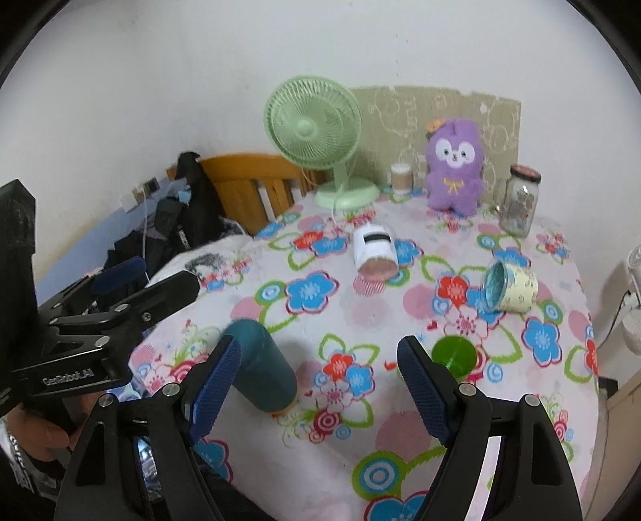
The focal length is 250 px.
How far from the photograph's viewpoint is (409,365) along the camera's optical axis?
0.324 ft

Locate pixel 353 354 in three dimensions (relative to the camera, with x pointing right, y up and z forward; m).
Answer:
(0.043, -0.098, 0.293)

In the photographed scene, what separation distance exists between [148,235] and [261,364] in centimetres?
112.6

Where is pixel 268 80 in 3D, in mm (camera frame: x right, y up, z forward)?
(-157, 600, 579)

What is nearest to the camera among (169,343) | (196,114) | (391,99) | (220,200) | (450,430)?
(450,430)

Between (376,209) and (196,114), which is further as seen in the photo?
(196,114)

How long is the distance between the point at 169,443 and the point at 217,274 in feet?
1.507

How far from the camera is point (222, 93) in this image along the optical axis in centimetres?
67.5

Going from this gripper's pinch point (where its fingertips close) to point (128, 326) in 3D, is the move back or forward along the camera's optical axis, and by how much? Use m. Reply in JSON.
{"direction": "back", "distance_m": 0.046}

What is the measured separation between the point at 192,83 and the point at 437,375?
45.79 inches

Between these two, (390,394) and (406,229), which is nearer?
(390,394)

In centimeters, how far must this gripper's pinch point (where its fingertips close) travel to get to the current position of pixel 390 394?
16.9

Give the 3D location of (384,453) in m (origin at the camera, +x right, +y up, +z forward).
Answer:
(0.066, -0.179, 0.194)

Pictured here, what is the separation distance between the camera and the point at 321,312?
13.94 inches

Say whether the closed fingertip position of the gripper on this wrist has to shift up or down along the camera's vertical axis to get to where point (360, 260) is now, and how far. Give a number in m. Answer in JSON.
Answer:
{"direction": "up", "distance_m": 0.057}

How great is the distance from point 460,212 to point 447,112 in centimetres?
24.8

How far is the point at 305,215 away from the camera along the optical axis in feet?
1.924

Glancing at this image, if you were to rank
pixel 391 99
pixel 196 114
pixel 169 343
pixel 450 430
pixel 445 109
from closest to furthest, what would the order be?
pixel 450 430
pixel 169 343
pixel 445 109
pixel 391 99
pixel 196 114

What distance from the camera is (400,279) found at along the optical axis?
37.2 centimetres

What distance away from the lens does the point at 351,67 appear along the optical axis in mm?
461

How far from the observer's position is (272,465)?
20.0cm

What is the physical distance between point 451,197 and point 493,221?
118 millimetres

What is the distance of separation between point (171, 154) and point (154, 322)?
4.519ft

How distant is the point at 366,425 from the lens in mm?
222

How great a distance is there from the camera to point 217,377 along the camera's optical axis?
0.281 feet

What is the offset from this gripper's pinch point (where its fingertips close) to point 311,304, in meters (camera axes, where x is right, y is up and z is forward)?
(-0.013, -0.008, 0.241)

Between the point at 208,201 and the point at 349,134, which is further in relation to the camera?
the point at 208,201
